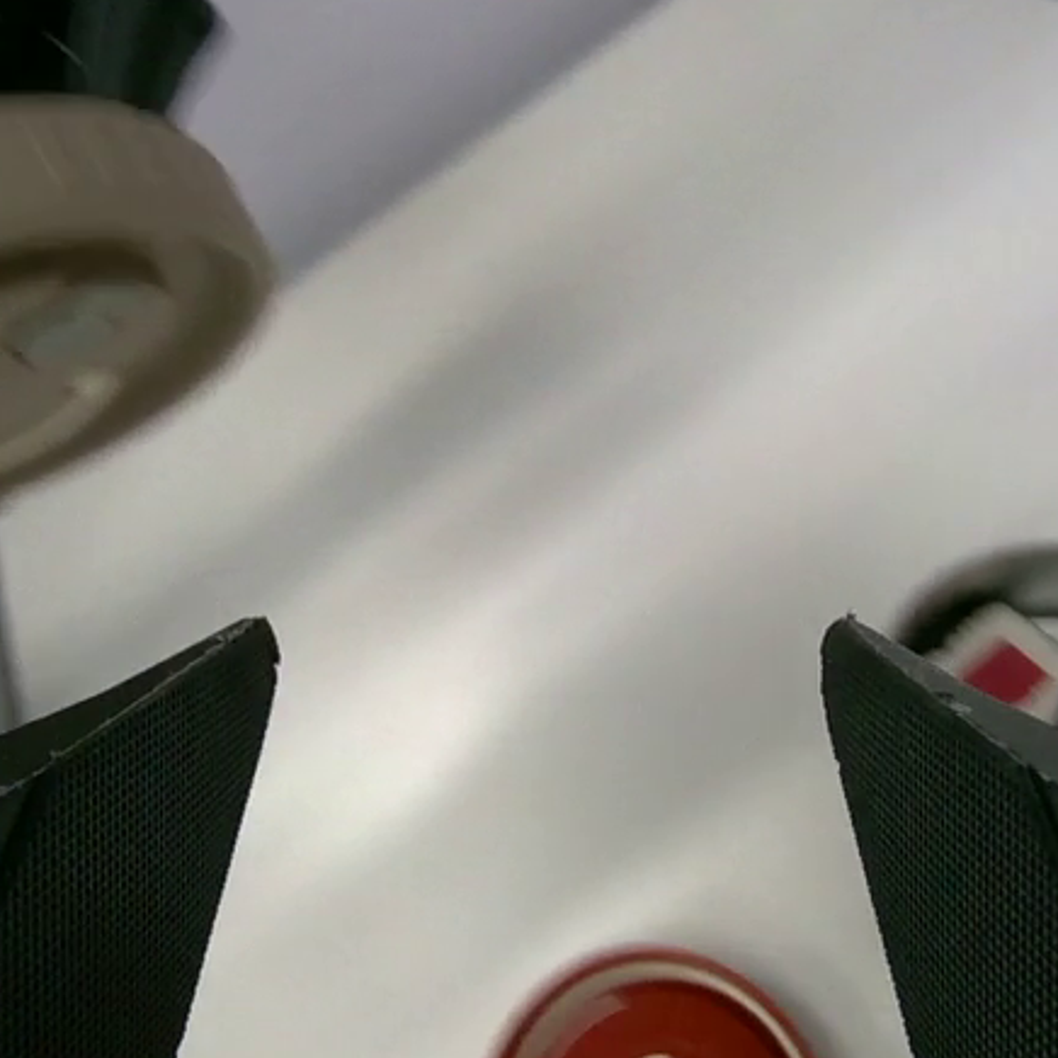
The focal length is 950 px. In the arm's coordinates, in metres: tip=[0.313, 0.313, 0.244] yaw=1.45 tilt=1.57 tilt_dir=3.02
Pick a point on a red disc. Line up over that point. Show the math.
Red disc: pixel (658, 1017)
Spot straight below the gripper: (796, 984)
Gap right in the picture ≈ -0.045 m
Gap up in the picture ≈ -0.008 m
Picture right, in the arm's axes = (cos(yaw), sin(yaw)) = (cos(1.45), sin(1.45)) = (0.121, 0.993)
Picture up, in the arm's axes = (-sin(yaw), cos(yaw)) = (-0.993, 0.121)
Move = gap right * picture right + gap up * picture up = -0.045 * (0.121, 0.993) + (-0.008) * (-0.993, 0.121) = (0.002, -0.046) m
Target = tip + move = (0.313, 0.313) + (0.002, -0.046) = (0.315, 0.267) m
Length of the move = sqrt(0.002^2 + (-0.046)^2) = 0.046 m
Lined up before moving (within 0.02 m)? 0.046 >= 0.02, so no
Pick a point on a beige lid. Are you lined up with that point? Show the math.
Beige lid: pixel (23, 275)
Spot straight below the gripper: (796, 984)
Gap right in the picture ≈ -0.064 m
Gap up in the picture ≈ 0.045 m
Picture right, in the arm's axes = (cos(yaw), sin(yaw)) = (cos(1.45), sin(1.45)) = (0.121, 0.993)
Picture up, in the arm's axes = (-sin(yaw), cos(yaw)) = (-0.993, 0.121)
Move = gap right * picture right + gap up * picture up = -0.064 * (0.121, 0.993) + 0.045 * (-0.993, 0.121) = (-0.052, -0.058) m
Target = tip + move = (0.313, 0.313) + (-0.052, -0.058) = (0.261, 0.255) m
Length of the move = sqrt((-0.052)^2 + (-0.058)^2) = 0.078 m
Lined up (within 0.02 m)? 0.078 >= 0.02, so no
